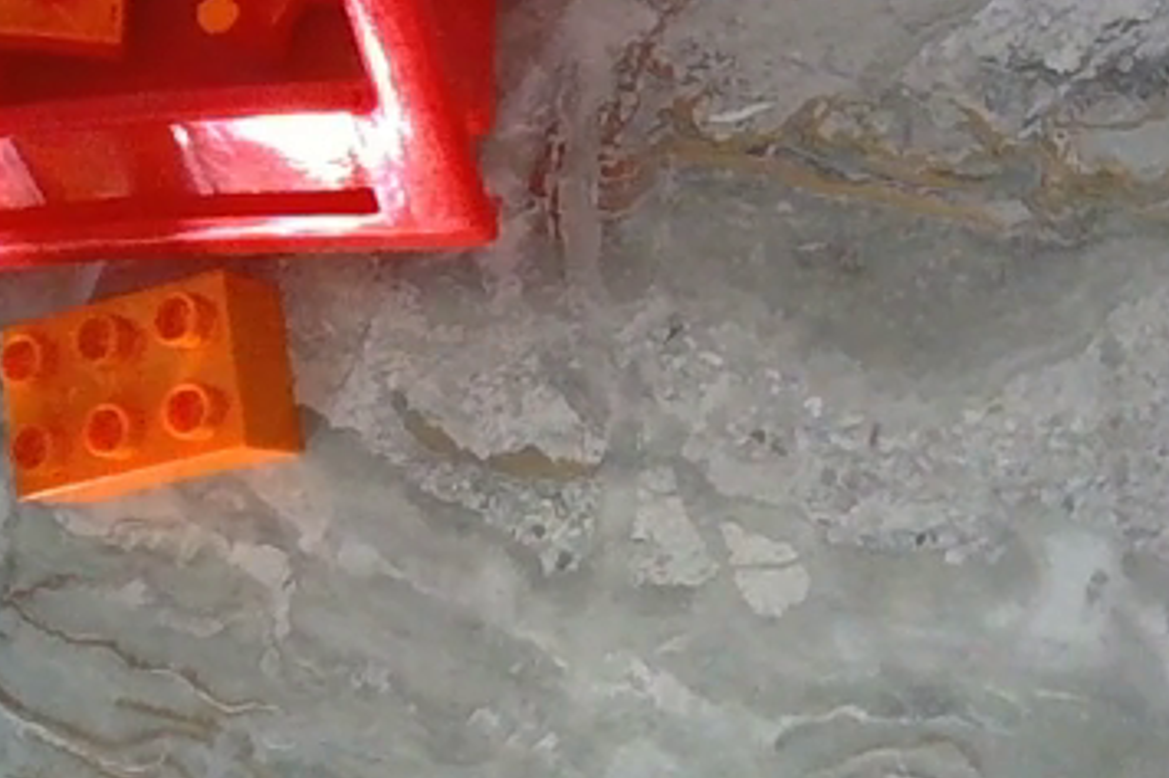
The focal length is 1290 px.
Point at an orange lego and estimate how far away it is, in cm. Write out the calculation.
Location: (152, 389)
Opposite edges: (8, 418), (287, 356)
Size in the image = √((287 − 8)² + (418 − 356)²) = 286 px
Real size ≈ 5.1 cm
Distance from the camera = focal length × real size / size in the image = 1290 × 5.1 / 286 = 23.0 cm
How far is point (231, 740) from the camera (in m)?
0.23
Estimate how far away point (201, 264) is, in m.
0.24
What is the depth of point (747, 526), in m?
0.21
